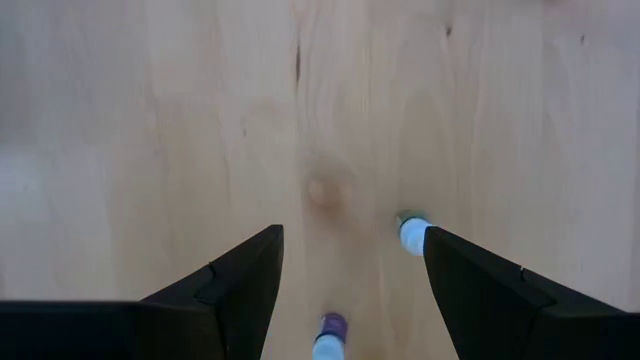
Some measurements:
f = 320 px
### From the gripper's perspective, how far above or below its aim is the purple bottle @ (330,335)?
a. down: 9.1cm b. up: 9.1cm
a

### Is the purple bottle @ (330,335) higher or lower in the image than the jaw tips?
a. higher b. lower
b

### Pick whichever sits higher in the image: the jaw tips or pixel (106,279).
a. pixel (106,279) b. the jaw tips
b

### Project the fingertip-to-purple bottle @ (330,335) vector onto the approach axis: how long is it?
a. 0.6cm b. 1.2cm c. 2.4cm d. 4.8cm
d

